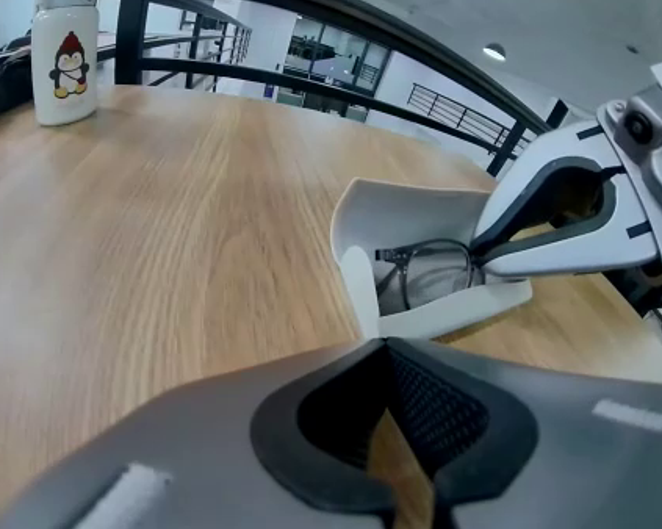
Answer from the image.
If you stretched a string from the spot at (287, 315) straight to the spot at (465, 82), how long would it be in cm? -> 84.9
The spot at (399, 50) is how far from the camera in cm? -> 44.7
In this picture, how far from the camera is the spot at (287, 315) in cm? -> 12.7
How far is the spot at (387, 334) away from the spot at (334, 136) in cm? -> 30.6
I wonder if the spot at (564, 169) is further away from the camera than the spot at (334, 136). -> no
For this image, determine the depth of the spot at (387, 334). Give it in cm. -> 13.0
